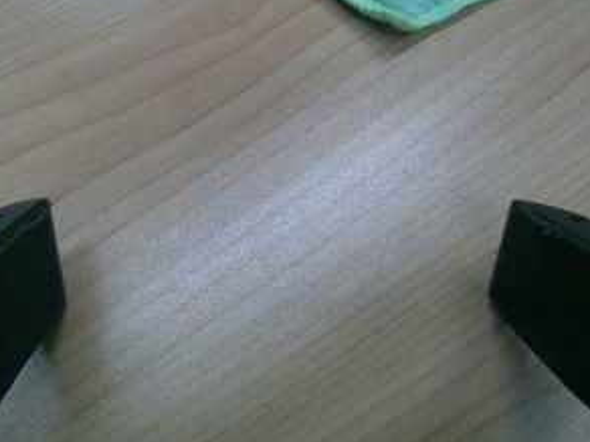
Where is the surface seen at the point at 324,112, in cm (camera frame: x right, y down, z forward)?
(0.7, -2.9, 11.7)

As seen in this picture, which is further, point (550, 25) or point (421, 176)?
point (550, 25)

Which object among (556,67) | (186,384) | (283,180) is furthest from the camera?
(556,67)

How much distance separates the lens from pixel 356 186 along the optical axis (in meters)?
0.11

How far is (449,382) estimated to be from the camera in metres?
0.09

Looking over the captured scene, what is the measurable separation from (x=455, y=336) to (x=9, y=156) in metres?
0.11

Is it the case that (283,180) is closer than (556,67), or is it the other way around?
(283,180)

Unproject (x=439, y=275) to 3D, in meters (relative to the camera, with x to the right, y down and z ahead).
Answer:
(0.032, 0.012, 0.103)

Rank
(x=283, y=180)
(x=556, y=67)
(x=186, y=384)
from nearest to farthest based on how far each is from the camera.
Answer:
(x=186, y=384) → (x=283, y=180) → (x=556, y=67)

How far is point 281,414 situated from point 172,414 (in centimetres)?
2.2

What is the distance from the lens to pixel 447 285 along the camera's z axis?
102 millimetres

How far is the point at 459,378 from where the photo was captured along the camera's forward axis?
0.309 feet

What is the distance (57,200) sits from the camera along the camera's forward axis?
0.10 meters

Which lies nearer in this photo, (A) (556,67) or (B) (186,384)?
(B) (186,384)

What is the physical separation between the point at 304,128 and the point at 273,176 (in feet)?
0.05

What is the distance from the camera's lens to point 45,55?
0.12 m

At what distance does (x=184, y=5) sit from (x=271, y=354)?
0.337ft

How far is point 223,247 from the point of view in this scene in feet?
0.33

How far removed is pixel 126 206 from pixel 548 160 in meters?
0.11

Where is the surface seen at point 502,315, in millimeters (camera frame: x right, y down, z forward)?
(44, 20, 99)

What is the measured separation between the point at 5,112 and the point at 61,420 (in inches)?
3.10

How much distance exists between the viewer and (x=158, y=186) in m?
0.10

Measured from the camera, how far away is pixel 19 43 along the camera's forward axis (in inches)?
4.57
